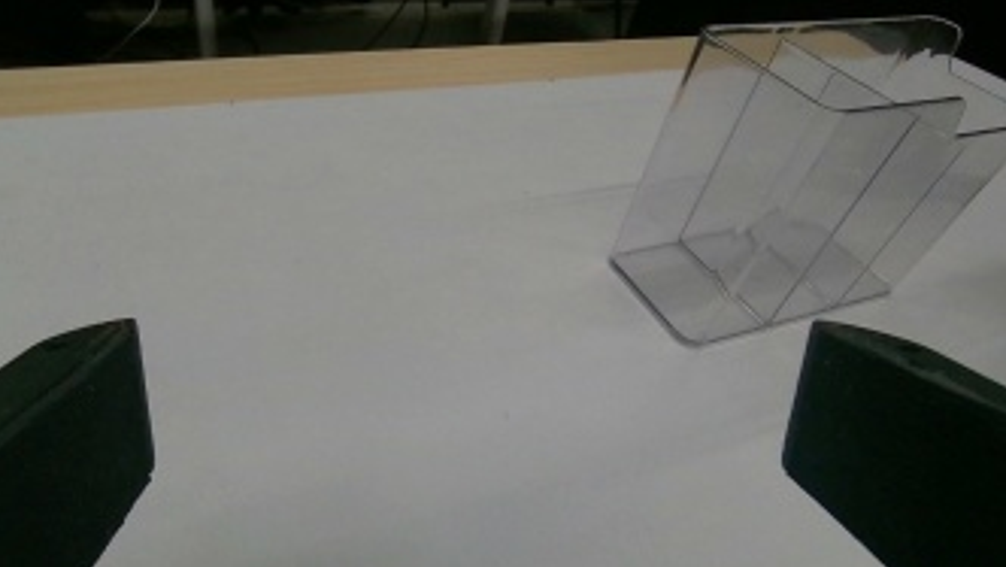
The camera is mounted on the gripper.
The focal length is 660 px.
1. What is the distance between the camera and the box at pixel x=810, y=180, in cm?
21cm
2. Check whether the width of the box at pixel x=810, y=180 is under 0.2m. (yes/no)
Yes
